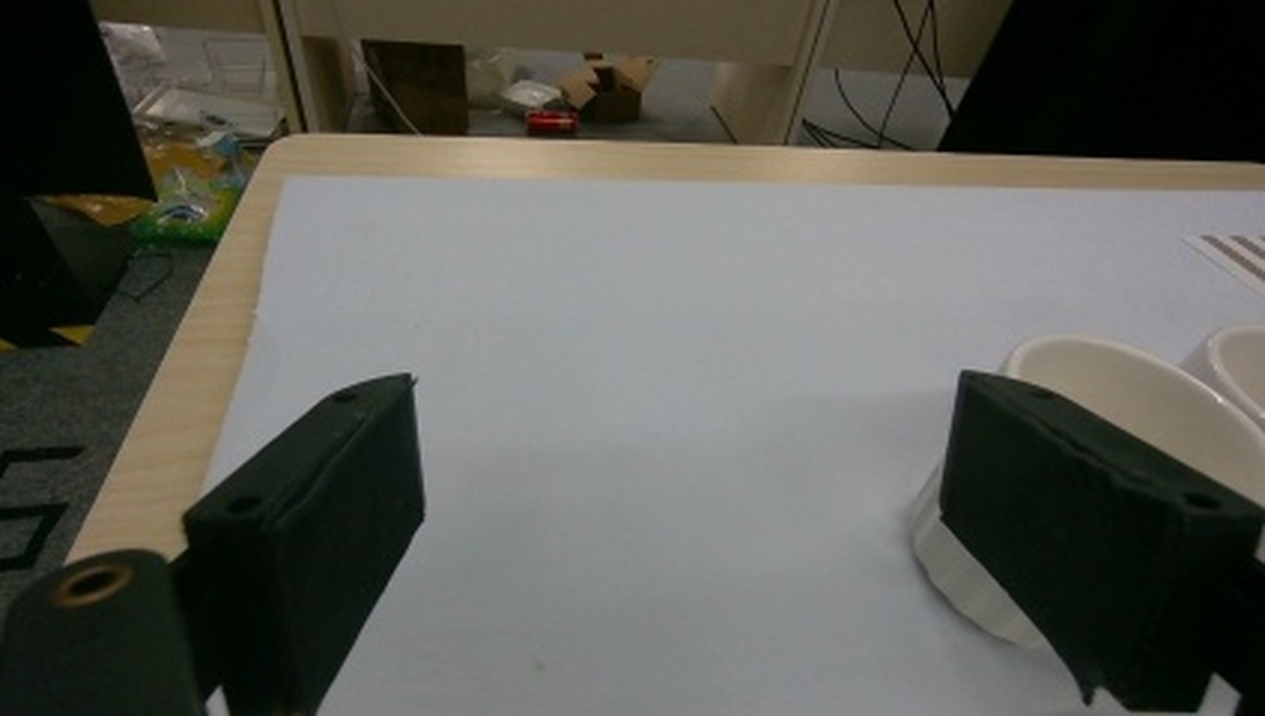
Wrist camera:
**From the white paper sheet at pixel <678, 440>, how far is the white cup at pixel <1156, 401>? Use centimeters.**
13.9 cm

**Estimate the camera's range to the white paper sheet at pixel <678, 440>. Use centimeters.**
22.8 cm

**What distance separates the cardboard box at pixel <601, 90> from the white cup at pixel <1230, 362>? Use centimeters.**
202.5 cm

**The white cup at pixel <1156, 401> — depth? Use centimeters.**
17.8 cm

